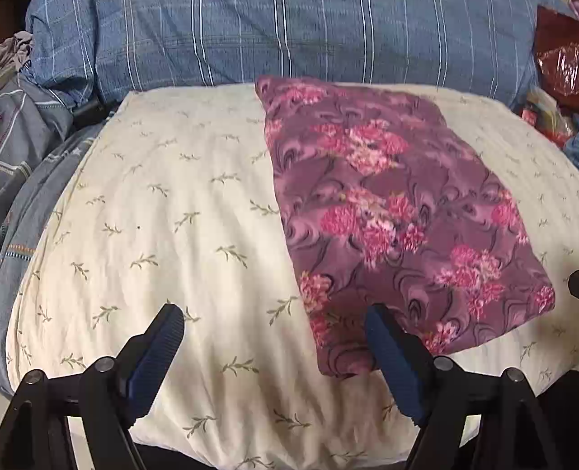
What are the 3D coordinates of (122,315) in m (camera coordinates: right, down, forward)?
(-0.119, 0.058, 0.166)

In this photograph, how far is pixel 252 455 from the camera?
5.28 inches

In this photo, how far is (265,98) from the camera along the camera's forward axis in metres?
0.298

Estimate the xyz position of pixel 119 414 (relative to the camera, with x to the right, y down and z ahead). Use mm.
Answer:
(-44, 47, 51)

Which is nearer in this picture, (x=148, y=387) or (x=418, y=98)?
(x=148, y=387)

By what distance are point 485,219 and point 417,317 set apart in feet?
0.354

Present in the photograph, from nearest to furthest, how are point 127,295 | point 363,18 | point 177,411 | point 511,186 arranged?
point 177,411 < point 127,295 < point 511,186 < point 363,18

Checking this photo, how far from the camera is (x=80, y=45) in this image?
332 millimetres

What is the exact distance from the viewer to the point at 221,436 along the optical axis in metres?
0.136

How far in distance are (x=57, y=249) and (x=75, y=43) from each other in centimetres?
46.9

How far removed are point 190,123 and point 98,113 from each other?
10.32 inches

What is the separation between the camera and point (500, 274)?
161 millimetres

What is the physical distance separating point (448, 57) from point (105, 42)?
679mm

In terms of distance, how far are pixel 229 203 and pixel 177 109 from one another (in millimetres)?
231

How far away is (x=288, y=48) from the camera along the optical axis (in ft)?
1.344

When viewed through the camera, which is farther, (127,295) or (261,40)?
(261,40)

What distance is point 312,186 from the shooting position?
0.600ft

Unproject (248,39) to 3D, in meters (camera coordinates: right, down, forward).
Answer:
(-0.068, -0.341, 0.395)

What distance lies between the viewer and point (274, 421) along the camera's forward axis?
141mm

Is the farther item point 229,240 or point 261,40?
point 261,40

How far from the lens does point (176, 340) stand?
0.098 meters

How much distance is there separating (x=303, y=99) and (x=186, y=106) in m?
0.197

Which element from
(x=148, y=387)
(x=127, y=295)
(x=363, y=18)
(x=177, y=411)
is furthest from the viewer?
(x=363, y=18)
